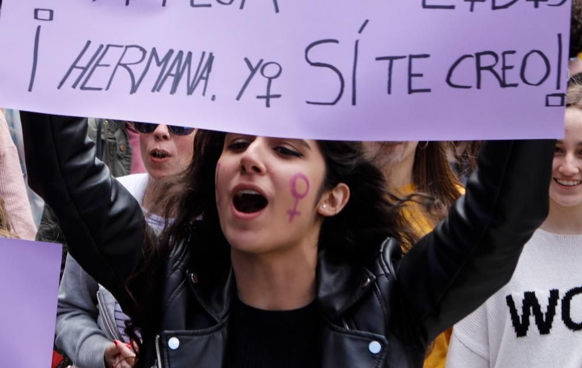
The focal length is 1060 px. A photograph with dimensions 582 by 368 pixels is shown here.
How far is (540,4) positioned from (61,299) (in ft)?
6.67

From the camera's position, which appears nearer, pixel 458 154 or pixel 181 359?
pixel 181 359

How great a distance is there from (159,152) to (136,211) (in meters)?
1.20

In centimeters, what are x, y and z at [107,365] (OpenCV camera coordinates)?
(-56, 56, 324)

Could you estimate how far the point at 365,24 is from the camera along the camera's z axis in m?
2.06

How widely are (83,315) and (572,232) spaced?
1572 mm

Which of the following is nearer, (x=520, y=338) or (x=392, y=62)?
(x=392, y=62)

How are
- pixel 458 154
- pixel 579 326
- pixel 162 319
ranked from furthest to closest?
pixel 458 154, pixel 579 326, pixel 162 319

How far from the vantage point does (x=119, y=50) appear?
2.15 meters

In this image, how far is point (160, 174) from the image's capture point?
11.5ft

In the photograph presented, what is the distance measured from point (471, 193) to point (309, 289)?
19.8 inches

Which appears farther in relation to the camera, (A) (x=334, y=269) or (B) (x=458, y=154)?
(B) (x=458, y=154)

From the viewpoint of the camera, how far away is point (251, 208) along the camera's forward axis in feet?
8.02

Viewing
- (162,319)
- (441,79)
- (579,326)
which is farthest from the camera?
(579,326)

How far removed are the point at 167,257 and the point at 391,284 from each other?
54 centimetres

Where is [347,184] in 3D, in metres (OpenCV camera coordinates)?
(0.14, 0.00, 2.61)

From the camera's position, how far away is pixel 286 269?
97.0 inches

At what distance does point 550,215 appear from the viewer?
324 cm

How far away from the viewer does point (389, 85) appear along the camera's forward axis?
2.04m

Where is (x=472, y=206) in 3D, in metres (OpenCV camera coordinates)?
(0.37, 0.05, 2.16)

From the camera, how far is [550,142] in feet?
6.79

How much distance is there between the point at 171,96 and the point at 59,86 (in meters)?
0.24

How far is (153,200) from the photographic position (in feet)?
9.82
